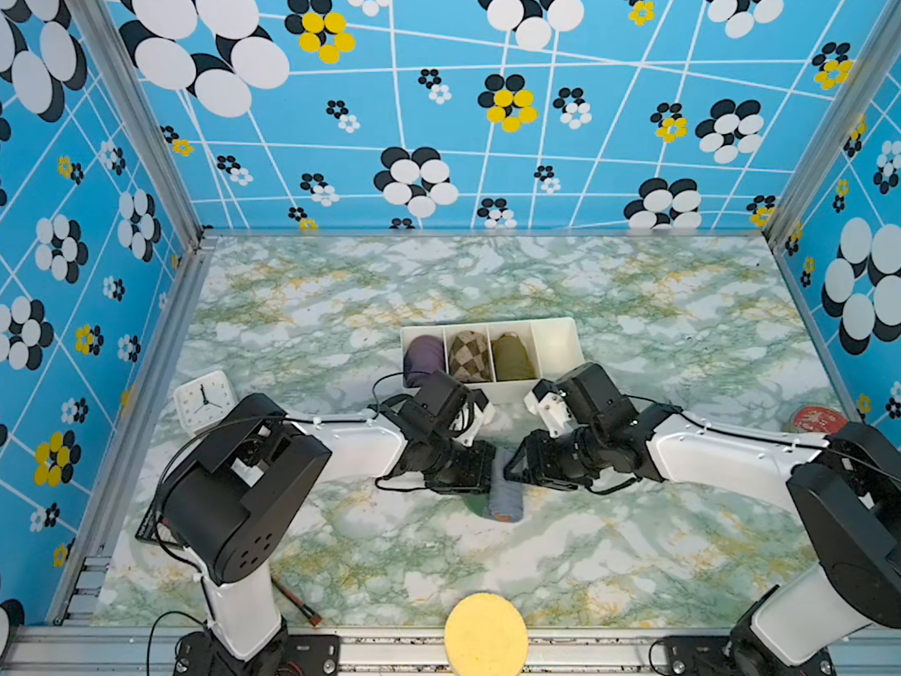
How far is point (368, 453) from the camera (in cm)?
62.4
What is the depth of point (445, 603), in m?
0.80
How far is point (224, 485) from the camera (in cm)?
49.8
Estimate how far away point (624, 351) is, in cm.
105.0
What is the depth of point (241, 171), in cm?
115.3
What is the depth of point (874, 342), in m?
0.99
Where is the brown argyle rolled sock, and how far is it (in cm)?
(469, 350), 98.2 cm
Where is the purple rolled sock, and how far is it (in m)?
(426, 356), 0.982 m
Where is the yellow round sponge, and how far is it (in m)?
(487, 637), 0.746 m
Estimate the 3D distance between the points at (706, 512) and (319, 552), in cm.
55.2
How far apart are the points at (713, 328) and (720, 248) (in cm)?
20.3
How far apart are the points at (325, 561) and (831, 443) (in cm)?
63.8
